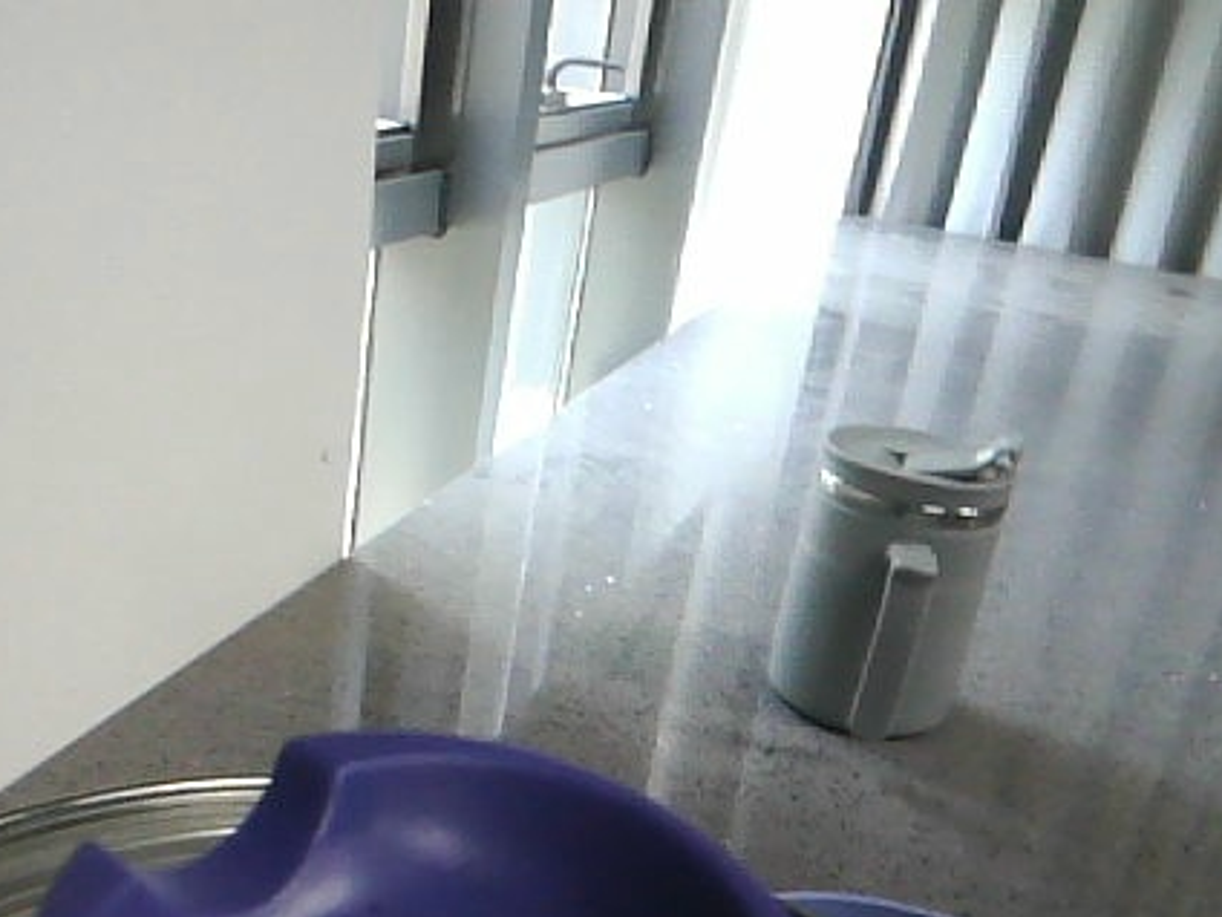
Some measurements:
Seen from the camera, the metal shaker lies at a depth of 610 mm.
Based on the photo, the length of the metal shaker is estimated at 140 mm.
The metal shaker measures 80 mm across.
